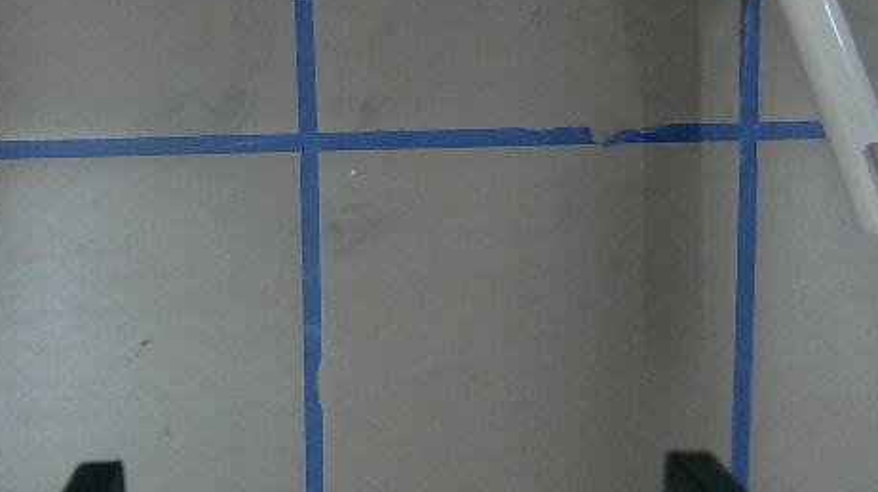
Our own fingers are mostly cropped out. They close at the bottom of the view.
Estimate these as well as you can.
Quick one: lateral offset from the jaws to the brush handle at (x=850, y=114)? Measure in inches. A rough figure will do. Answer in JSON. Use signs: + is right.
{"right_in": 9}
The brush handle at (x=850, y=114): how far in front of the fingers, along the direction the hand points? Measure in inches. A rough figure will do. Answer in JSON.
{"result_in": 10}
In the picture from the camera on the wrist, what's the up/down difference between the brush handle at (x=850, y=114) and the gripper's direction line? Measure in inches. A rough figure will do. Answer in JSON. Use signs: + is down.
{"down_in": -2}
